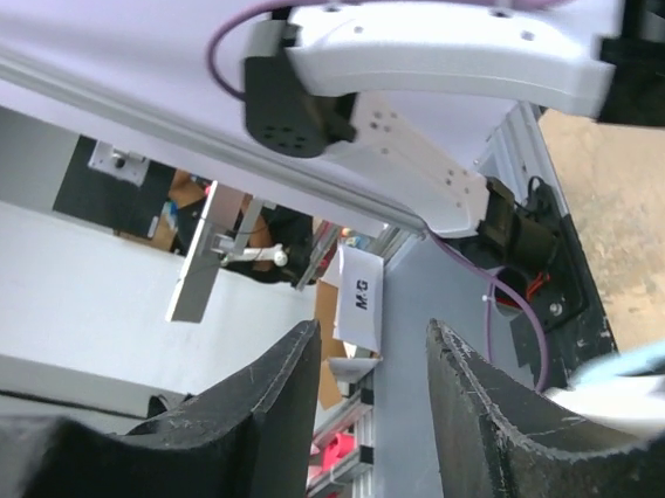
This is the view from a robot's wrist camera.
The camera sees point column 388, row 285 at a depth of 102.4 centimeters.
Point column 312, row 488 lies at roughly 99.3 centimeters from the camera.
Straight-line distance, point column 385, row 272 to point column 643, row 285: 62.2 centimeters.
